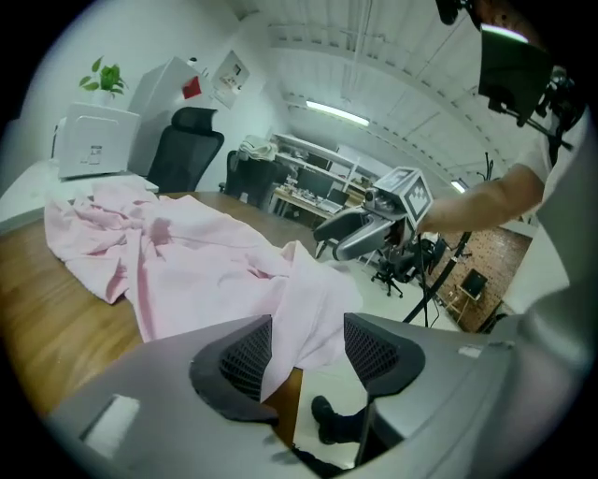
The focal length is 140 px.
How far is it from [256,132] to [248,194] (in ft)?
5.697

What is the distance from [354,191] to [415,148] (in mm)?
1760

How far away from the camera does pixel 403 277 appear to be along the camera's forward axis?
1.946 metres

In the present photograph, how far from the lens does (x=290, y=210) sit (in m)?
3.269

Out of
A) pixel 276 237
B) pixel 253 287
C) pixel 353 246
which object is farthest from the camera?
pixel 276 237

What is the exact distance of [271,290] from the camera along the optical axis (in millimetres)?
144

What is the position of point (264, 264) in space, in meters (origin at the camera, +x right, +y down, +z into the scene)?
(-0.054, 0.034, 0.198)

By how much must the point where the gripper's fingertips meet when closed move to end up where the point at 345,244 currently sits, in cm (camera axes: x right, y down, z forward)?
(5.1, -4.8, 8.0)

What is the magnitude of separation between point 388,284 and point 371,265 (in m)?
0.853

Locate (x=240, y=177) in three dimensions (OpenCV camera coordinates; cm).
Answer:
(-62.6, -64.6, 129.3)

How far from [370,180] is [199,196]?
3.190 metres

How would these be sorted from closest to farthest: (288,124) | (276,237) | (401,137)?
(276,237)
(401,137)
(288,124)

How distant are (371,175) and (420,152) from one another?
1316 mm

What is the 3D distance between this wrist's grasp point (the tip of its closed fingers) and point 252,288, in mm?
75

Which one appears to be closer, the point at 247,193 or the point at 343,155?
the point at 247,193

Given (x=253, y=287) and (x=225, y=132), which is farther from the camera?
(x=225, y=132)

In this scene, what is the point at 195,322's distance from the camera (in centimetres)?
10.5

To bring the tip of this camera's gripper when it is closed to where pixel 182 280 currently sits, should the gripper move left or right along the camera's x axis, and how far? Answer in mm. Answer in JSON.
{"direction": "left", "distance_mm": 150}

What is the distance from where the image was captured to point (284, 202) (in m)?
2.911

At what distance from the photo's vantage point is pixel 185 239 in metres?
0.173

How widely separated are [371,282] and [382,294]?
1.003 ft

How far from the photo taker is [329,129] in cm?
297.8

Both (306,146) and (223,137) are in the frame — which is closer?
(223,137)

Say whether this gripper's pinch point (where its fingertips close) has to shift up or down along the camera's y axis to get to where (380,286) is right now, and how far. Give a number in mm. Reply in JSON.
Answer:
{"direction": "down", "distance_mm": 763}

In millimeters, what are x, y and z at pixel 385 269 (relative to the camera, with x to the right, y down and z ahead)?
(1516, 529, 2346)

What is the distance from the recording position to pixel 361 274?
2.457 metres

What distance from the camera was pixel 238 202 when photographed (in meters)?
0.703
